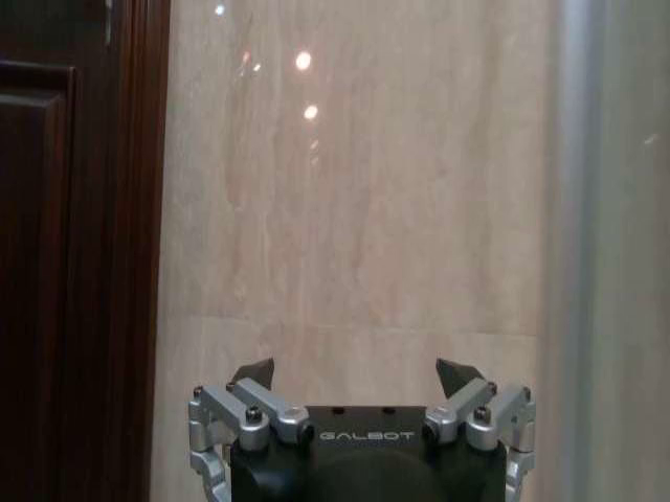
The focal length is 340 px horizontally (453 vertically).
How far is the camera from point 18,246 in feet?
1.708

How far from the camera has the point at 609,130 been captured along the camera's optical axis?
41.4 cm

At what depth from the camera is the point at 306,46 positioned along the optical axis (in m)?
0.444

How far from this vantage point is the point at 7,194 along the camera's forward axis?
0.521 meters

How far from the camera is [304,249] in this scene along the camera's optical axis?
1.445 ft

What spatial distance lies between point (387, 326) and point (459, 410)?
30.8 centimetres

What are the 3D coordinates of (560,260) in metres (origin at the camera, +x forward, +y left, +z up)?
(0.425, -0.277, -0.003)

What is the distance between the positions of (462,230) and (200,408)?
1.242 ft

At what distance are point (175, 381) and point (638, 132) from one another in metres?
0.627

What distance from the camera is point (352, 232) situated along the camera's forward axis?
443 millimetres

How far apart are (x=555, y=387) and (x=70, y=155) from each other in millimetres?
735

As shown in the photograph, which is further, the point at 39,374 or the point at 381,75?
the point at 39,374

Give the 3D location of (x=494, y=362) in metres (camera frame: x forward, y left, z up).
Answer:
(0.443, -0.203, -0.103)

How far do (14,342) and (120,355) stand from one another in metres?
0.255

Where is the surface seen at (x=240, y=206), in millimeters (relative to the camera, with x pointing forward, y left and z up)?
(438, 129, 50)

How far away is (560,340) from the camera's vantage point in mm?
415

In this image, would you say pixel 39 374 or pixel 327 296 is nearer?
pixel 327 296

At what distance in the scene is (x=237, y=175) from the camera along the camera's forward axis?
1.439 feet

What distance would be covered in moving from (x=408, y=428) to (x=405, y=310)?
31.7 cm

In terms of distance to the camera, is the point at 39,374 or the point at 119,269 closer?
the point at 119,269

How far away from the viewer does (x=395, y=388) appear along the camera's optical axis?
0.440 m
